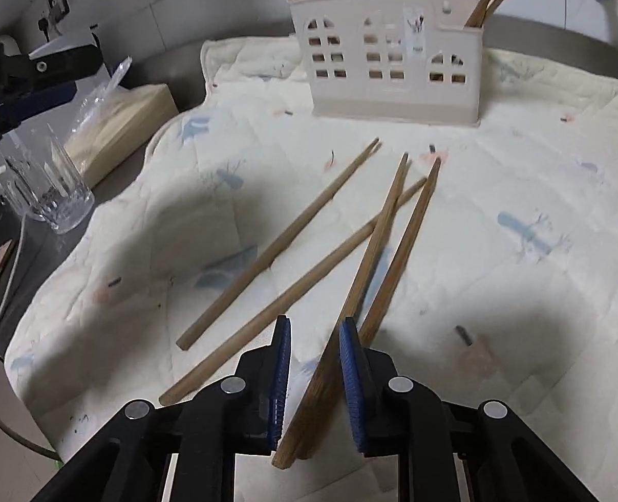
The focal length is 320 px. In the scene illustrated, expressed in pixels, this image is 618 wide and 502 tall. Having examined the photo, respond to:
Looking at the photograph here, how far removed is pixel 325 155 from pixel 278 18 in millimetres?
285

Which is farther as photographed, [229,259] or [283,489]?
[229,259]

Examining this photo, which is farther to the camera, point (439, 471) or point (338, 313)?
point (338, 313)

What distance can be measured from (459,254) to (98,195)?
17.40 inches

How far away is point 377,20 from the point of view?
230mm

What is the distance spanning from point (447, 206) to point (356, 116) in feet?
0.558

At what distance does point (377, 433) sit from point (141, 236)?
263mm

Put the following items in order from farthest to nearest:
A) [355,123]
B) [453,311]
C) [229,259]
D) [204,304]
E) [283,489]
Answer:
[355,123] > [229,259] > [204,304] > [453,311] > [283,489]

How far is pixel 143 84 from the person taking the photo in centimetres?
51.5

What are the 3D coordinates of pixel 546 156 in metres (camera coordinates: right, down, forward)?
(0.227, -0.089, 0.229)

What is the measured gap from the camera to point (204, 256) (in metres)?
0.225

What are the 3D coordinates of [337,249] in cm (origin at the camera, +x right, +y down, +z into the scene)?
(1.8, -0.1, 20.1)

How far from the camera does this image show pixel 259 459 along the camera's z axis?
12.4 centimetres

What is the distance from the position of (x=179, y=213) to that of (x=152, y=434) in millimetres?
237

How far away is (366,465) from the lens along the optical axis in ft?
0.376

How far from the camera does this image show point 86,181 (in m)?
0.367

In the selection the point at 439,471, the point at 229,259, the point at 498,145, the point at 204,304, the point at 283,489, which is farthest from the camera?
the point at 498,145

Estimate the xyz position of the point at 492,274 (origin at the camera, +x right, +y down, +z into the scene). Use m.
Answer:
(0.110, 0.014, 0.166)

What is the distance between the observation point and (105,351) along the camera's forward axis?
0.181 metres

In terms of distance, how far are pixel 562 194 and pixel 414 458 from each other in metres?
0.250

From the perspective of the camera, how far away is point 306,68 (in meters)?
0.309

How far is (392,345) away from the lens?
0.153 meters
